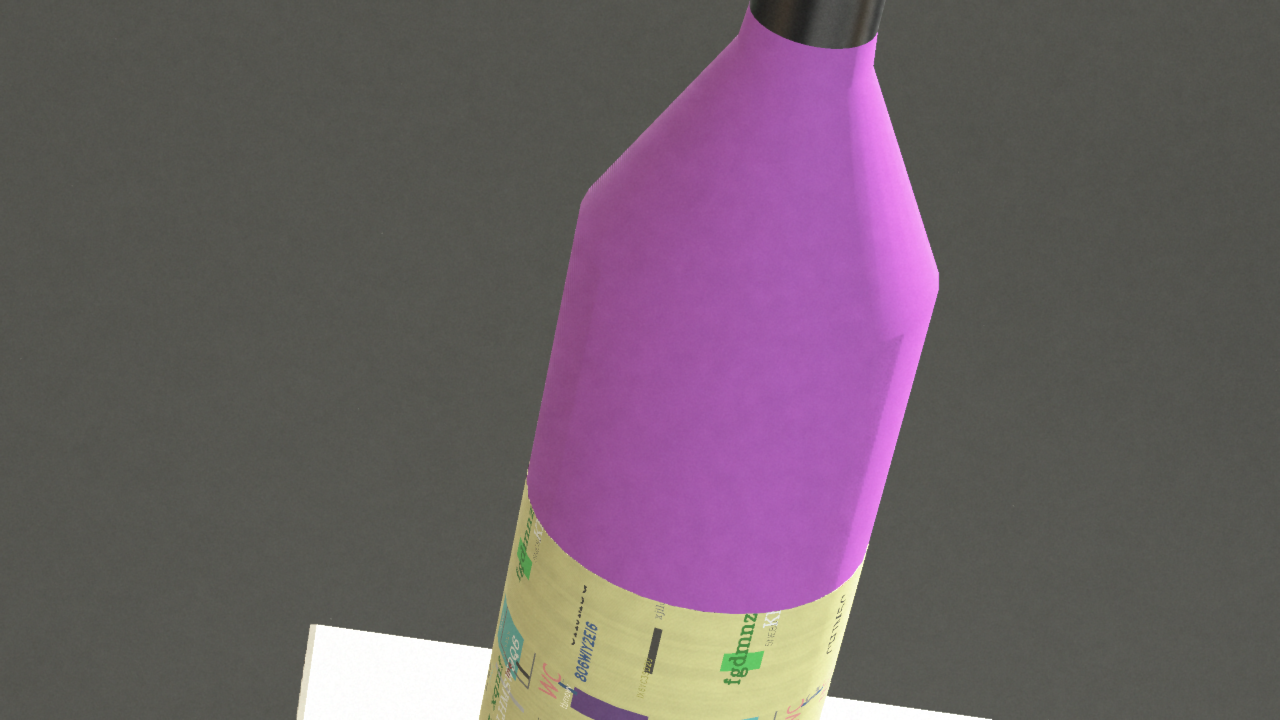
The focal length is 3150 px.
[request] What's the depth to pixel x=946, y=340? No need to be exact.
[reply] 9 ft
[request] Tell me how far into the scene pixel x=495, y=593 sits, measured from the camera. No need to be exact.
[reply] 8 ft
[request] Is pixel x=756, y=711 more distant from the camera than 4 ft?
[reply] no
[request] please estimate depth for pixel x=832, y=707
No need to be exact.
[reply] 3 ft
[request] Distance from camera to pixel x=880, y=611: does it exceed 4 ft?
[reply] yes
[request] Is it more than 17 ft from the camera to pixel x=1192, y=578?
[reply] no
